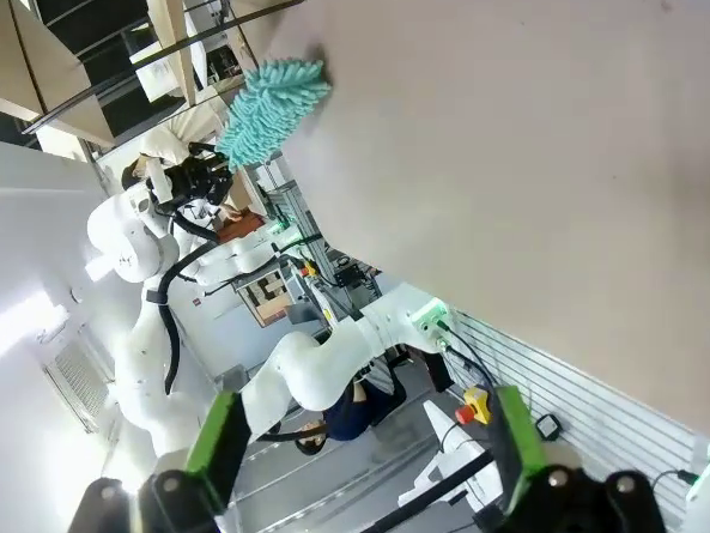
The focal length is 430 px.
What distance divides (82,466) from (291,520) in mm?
2162

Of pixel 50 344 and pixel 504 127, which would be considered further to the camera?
pixel 50 344

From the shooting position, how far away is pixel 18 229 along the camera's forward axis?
2561mm

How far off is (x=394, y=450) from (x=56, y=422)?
10.037ft

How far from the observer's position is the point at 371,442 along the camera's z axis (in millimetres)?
4214

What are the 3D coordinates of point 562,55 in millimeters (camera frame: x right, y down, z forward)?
(112, -116, 200)

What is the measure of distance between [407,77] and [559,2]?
7.42 inches

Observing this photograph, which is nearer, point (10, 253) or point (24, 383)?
point (24, 383)

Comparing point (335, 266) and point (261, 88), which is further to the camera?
point (335, 266)

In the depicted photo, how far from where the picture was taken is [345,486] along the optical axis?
12.325 feet

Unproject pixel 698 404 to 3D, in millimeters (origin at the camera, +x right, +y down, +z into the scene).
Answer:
(221, 87, 207)

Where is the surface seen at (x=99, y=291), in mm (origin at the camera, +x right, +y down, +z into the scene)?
(-2408, 222, 3620)

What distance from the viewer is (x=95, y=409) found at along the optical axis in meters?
2.579

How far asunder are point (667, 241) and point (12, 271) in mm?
3243

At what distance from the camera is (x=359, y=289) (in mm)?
2673

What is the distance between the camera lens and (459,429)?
953 millimetres

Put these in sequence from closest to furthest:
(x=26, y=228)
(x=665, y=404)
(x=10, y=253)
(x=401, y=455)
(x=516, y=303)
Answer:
1. (x=665, y=404)
2. (x=516, y=303)
3. (x=10, y=253)
4. (x=26, y=228)
5. (x=401, y=455)

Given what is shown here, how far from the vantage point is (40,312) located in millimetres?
2454

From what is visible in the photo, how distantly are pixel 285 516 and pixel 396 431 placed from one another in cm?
142.7

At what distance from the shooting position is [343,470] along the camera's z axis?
397.1 centimetres

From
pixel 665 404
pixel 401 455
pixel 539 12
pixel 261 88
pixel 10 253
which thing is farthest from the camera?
pixel 401 455

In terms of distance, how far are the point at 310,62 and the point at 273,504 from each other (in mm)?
4246

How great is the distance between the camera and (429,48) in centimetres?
30.3
